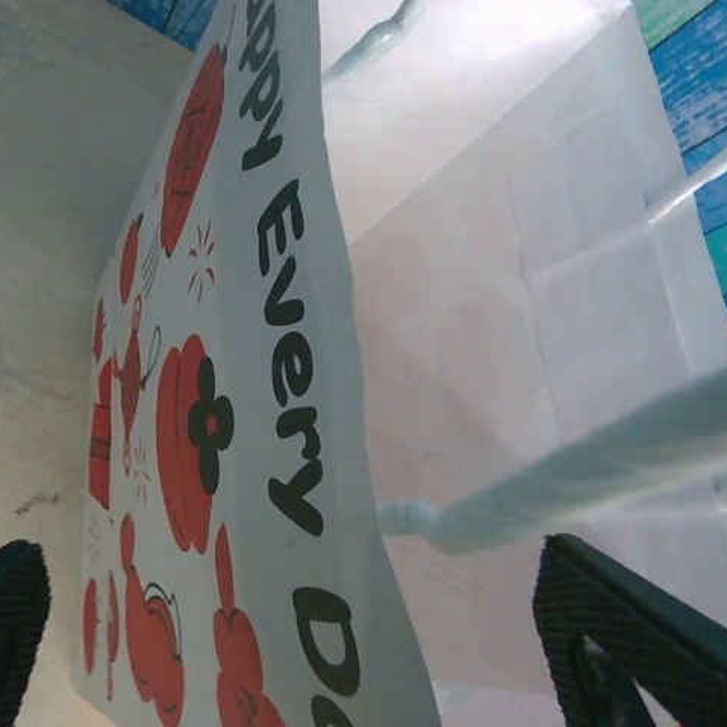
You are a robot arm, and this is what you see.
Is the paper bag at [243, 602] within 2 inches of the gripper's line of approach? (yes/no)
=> yes
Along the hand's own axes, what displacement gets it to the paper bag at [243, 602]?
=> left by 0.4 inches, then down by 1.0 inches, then forward by 0.6 inches
